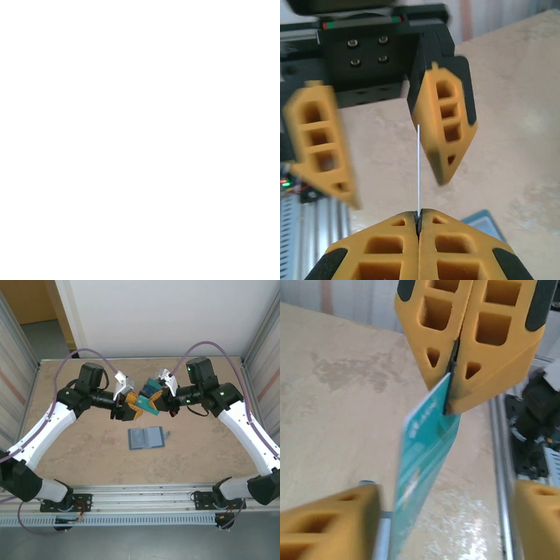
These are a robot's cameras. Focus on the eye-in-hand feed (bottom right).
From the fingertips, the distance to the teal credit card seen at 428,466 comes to 1.2 cm.
